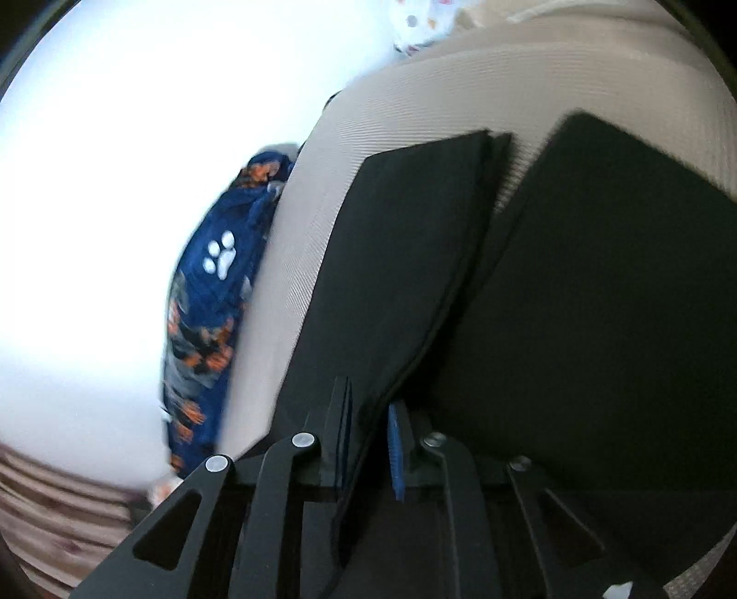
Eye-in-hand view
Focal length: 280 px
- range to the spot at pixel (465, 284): 0.105 m
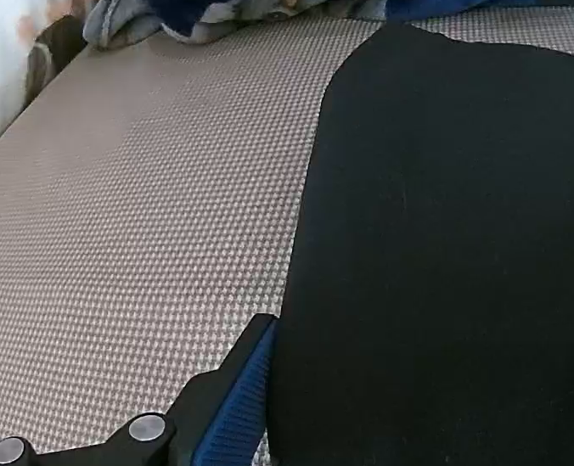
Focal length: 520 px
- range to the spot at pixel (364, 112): 0.162 m
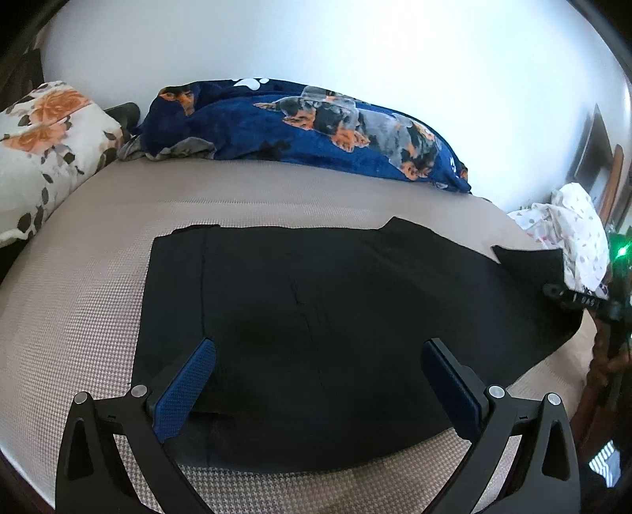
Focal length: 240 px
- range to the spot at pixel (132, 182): 0.295 m
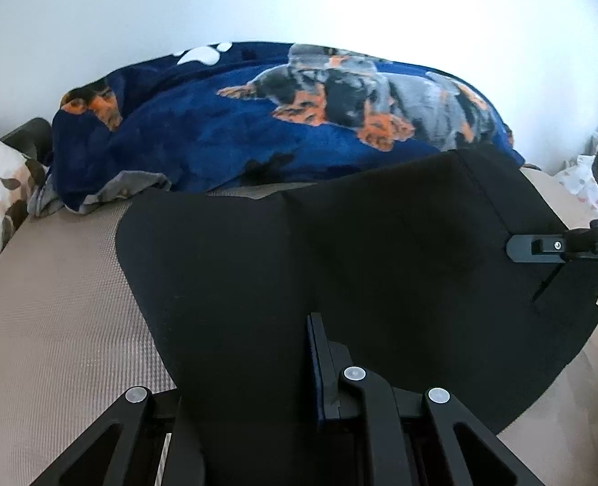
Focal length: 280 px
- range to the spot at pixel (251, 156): 0.285 m
